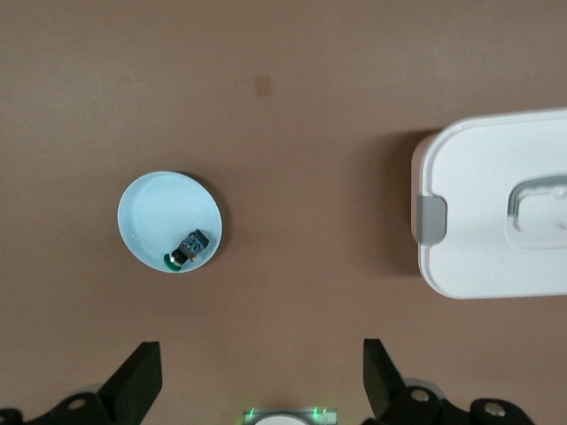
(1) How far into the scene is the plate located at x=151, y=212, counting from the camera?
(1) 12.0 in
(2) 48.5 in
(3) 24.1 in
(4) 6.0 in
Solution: (3) 24.1 in
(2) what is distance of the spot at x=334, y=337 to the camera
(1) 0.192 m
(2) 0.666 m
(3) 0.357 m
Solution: (2) 0.666 m
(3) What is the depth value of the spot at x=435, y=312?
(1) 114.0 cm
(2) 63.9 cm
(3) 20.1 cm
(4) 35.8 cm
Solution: (2) 63.9 cm
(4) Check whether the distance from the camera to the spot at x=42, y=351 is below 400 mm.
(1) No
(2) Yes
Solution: (1) No
